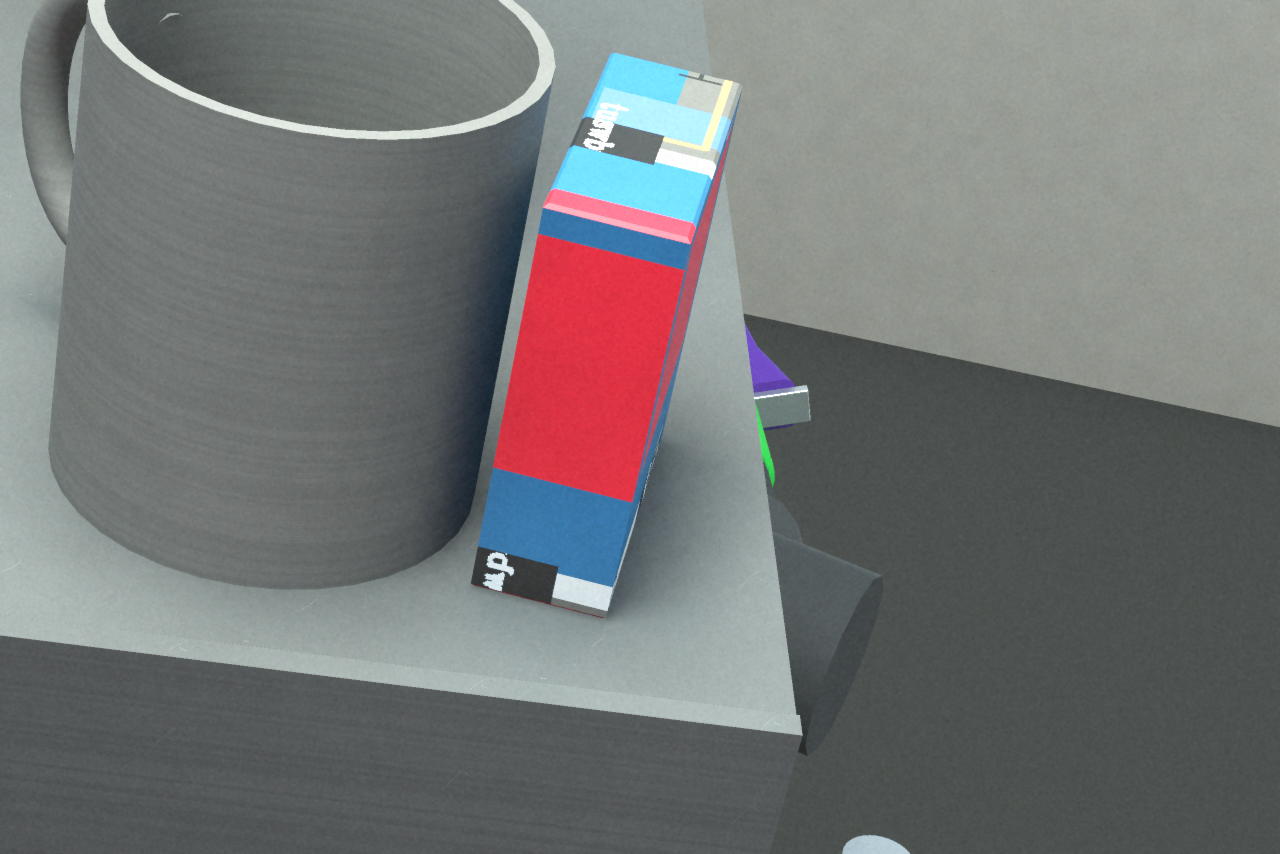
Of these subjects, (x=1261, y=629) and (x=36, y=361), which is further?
(x=1261, y=629)

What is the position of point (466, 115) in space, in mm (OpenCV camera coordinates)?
(-35, -63, 563)

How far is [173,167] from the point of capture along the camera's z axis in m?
0.495

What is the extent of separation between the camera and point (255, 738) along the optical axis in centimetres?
52.6

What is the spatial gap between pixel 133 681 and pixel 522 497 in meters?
0.082

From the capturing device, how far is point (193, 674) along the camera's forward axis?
517 millimetres

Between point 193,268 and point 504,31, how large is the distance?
8.5cm

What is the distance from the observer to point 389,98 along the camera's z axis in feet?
1.877

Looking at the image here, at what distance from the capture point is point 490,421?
0.603 m

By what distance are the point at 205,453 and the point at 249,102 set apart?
0.287 ft

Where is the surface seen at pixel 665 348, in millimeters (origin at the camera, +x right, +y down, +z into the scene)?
(5, -15, 516)

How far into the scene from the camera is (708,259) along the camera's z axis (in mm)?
683

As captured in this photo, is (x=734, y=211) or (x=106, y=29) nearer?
(x=106, y=29)

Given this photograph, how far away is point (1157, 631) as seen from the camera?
3469 mm

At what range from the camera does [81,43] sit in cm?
71.6

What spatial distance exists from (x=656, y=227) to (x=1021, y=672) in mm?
2891
